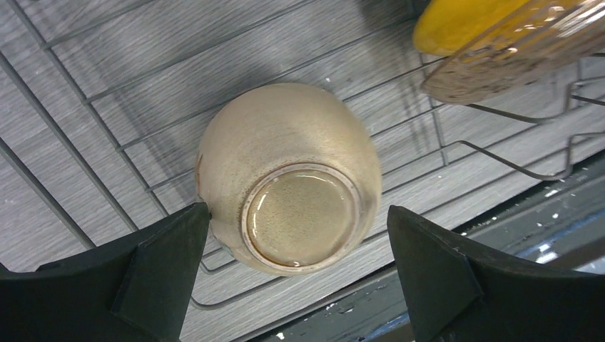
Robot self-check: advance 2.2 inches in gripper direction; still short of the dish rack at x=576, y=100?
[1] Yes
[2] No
[1] Yes
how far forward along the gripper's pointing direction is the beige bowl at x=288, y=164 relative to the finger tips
0.3 inches.
